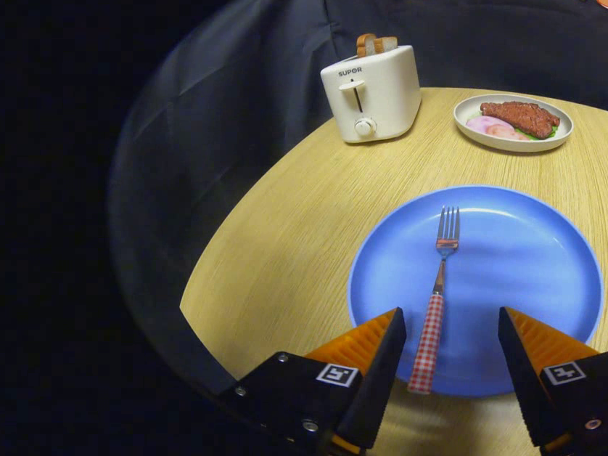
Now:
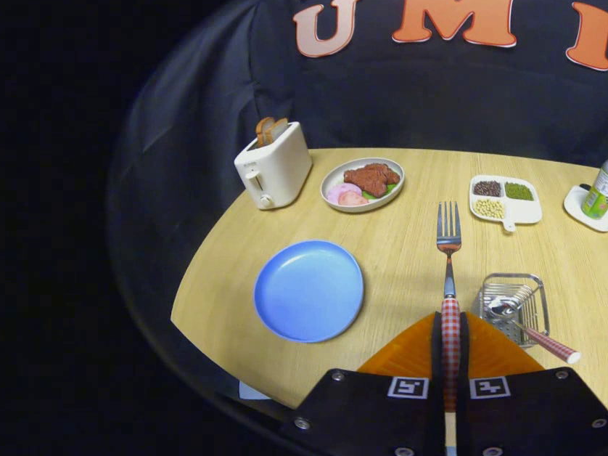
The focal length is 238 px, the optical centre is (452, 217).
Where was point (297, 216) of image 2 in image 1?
[415, 151]
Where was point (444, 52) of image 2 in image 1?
[578, 10]
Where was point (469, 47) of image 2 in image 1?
[604, 11]
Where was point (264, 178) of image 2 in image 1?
[369, 92]
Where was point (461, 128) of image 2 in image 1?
[600, 86]
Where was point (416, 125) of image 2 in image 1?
[549, 75]
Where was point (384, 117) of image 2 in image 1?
[509, 61]
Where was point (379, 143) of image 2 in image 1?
[504, 88]
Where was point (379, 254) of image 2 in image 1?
[577, 213]
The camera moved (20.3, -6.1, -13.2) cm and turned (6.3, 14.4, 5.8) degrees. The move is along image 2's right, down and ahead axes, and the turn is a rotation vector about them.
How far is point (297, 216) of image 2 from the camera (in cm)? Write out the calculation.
Match in image 1: (415, 151)
Lens distortion: too large to triangulate
Depth ≈ 45.4 cm
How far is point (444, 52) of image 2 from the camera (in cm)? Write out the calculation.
Match in image 1: (578, 10)
Lens distortion: too large to triangulate
Depth ≈ 51.5 cm
